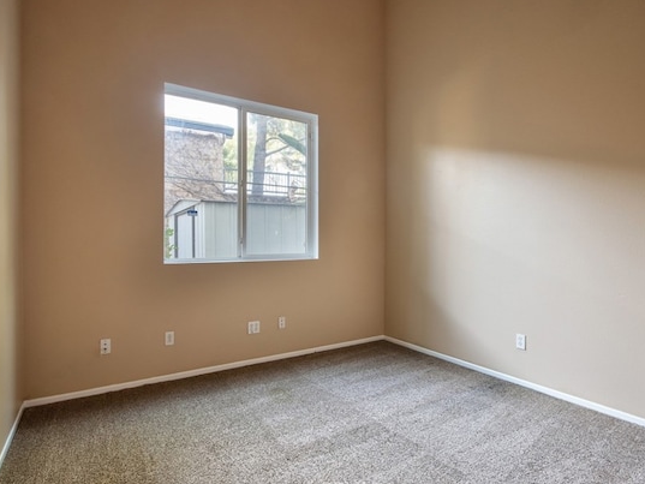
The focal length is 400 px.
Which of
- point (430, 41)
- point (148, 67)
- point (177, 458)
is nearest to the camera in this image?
point (177, 458)

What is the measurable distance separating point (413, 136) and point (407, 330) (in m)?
1.92

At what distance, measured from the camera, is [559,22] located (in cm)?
273

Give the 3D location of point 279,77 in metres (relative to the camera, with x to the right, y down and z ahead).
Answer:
(-0.39, -1.47, 3.58)

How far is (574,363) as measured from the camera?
2.71m

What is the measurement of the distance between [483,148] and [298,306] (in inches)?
82.8

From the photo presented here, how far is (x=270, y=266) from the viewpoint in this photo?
3575 mm

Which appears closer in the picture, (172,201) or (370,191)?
(172,201)

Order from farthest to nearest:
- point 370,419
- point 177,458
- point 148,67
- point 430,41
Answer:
point 430,41 > point 148,67 > point 370,419 > point 177,458

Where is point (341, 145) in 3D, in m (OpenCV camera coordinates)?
(0.19, -0.95, 3.97)

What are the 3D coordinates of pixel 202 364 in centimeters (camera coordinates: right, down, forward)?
(-98, 99, 323)

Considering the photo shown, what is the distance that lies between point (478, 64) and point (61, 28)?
10.1 feet

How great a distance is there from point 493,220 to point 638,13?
1.52 meters

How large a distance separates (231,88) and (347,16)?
1521 mm

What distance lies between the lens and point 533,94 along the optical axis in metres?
2.89

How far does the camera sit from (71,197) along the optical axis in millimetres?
2733

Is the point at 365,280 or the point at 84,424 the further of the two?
the point at 365,280

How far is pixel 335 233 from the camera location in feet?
13.0

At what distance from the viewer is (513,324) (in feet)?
10.1

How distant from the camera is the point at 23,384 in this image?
8.48 feet

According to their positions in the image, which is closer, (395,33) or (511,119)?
(511,119)

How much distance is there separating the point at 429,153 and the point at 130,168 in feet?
8.36

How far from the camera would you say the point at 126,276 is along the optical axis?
2.92 metres
